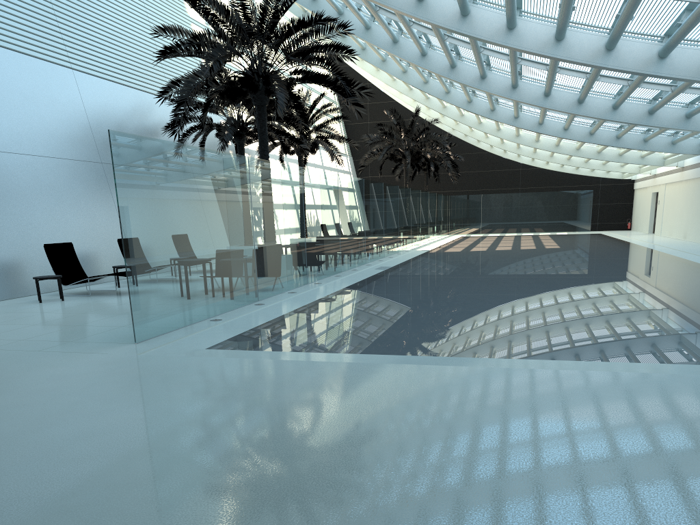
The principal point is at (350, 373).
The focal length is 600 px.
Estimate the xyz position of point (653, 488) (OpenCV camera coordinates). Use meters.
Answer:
(1.72, 0.65, 3.38)

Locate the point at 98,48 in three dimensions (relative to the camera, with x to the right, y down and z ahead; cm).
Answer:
(-747, -967, 1771)

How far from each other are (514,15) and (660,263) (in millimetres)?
9037

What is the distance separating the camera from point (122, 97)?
60.2ft

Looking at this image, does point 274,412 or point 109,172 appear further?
point 109,172

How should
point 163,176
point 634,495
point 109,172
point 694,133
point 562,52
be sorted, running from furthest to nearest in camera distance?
point 694,133 > point 109,172 > point 562,52 > point 163,176 > point 634,495

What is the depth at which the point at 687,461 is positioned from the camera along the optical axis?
3.73 m

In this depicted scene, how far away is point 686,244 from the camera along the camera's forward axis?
23971 mm

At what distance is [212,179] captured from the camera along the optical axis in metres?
9.62

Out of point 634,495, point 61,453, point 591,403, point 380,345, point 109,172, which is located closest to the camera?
point 634,495

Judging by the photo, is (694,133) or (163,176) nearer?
(163,176)

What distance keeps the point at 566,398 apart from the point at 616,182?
39.7 meters

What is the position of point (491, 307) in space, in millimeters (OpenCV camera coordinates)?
(2412, -1113, 10135)

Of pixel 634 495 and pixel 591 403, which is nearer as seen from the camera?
pixel 634 495

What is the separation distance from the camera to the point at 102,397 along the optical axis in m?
5.50

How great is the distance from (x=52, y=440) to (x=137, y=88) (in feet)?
59.7

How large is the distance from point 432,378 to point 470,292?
6.74 metres

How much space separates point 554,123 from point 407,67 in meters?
6.12

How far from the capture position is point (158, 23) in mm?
21118

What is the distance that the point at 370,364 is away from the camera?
6.38 m

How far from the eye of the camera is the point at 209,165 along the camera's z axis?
9.52 meters

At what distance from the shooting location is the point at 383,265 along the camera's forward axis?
19.0 metres

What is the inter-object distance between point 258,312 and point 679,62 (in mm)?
9085
